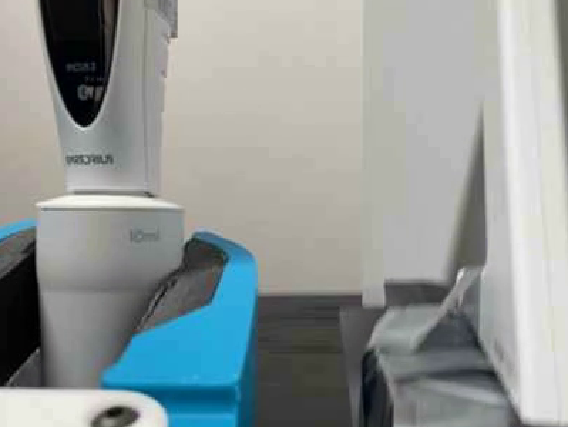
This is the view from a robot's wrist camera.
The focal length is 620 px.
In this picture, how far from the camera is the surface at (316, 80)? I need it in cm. 94.2 cm
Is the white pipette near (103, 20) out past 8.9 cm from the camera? yes
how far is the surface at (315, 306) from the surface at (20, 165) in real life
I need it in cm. 57.3 cm
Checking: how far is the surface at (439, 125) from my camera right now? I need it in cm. 37.3 cm
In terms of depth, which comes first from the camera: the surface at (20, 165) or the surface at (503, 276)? the surface at (503, 276)
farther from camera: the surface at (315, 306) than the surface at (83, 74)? yes
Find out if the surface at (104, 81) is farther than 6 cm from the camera yes
